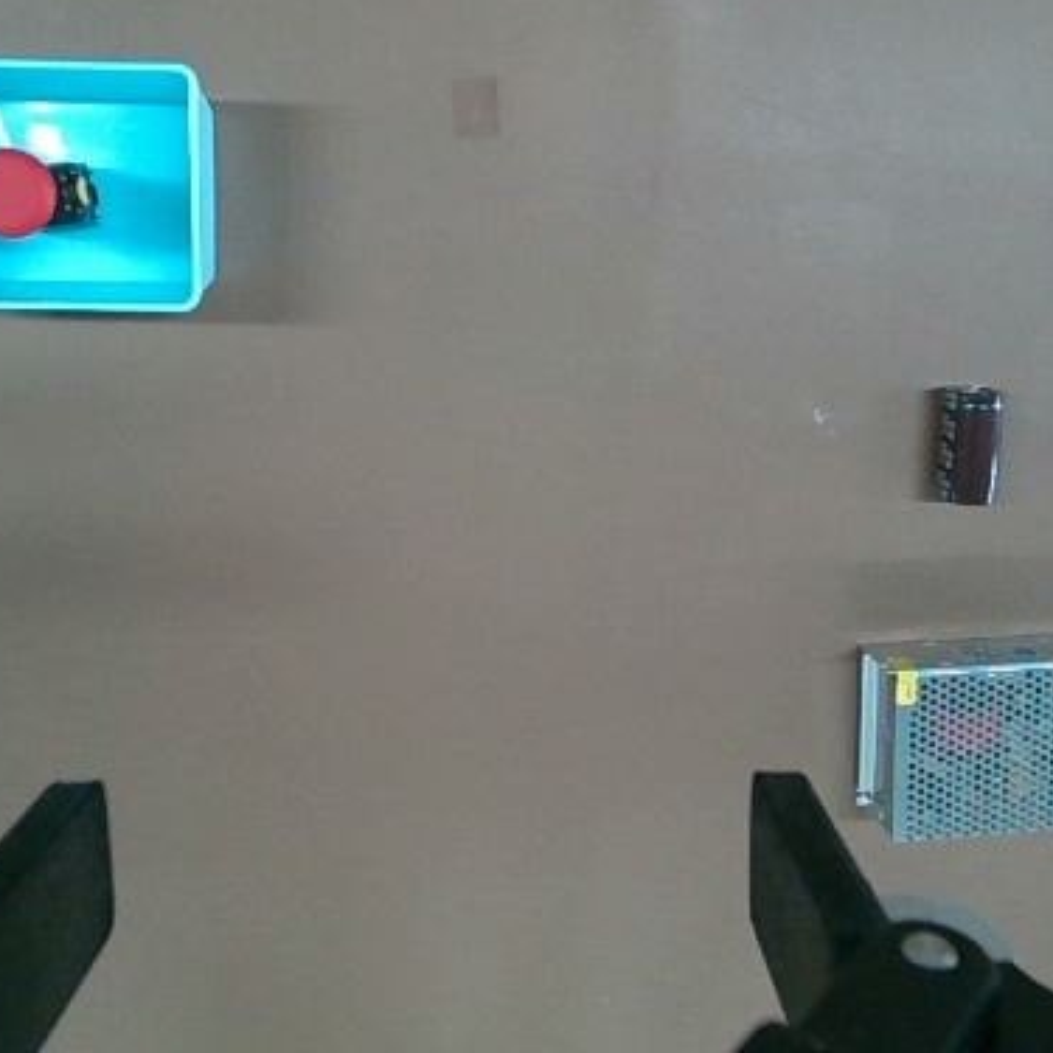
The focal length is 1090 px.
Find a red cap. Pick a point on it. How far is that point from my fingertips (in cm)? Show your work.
Where the fingertips would meet: at (437, 802), depth ≈ 16.4 cm
Red cap: at (7, 189), depth ≈ 46.4 cm
Ahead = object depth - fingertip depth = 46.4 - 16.4 = 30.0 cm
Right of the fingertips ≈ -20.3 cm
Down from the fingertips ≈ -14.9 cm
Total distance = sqrt(ahead^2 + right^2 + down^2) = sqrt(30.0^2 + (-20.3)^2 + (-14.9)^2) = 39.2 cm
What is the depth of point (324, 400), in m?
0.568
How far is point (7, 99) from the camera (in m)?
0.533
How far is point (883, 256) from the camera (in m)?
0.578
